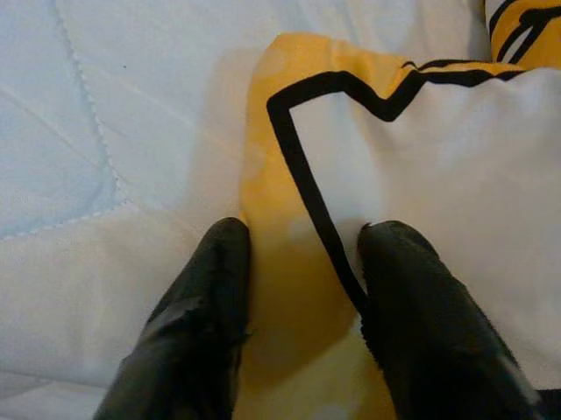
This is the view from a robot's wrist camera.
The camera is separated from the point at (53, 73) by 9.7 centimeters.
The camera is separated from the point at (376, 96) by 10.9 centimeters.
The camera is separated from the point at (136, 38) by 10.5 centimeters.
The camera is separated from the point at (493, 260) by 9.8 centimeters.
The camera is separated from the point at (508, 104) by 11.2 centimeters.
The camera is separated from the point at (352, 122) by 10.7 centimeters.
